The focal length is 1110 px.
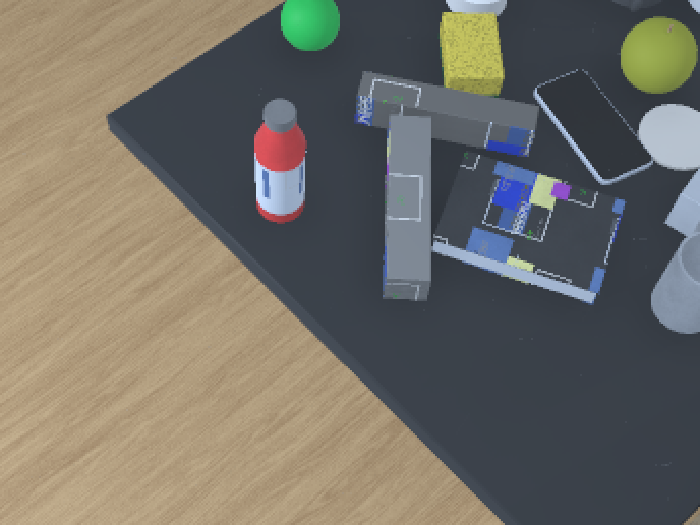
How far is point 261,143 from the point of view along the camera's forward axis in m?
1.073

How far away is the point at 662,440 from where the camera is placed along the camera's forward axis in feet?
3.476

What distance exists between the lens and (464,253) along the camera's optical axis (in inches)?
44.83

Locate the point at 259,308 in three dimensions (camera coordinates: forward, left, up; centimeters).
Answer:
(193.0, 15.7, -8.0)

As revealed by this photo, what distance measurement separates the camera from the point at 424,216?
1.129 metres

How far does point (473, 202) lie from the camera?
1161mm

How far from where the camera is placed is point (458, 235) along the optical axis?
1.140 metres

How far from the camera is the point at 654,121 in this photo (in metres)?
1.256

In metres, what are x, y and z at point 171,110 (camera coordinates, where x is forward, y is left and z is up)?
(1.233, 0.195, 0.165)

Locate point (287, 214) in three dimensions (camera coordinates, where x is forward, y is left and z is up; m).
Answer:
(1.155, 0.064, 0.049)

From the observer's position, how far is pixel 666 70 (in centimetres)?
122.5

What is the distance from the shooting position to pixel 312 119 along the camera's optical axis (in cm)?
123.7
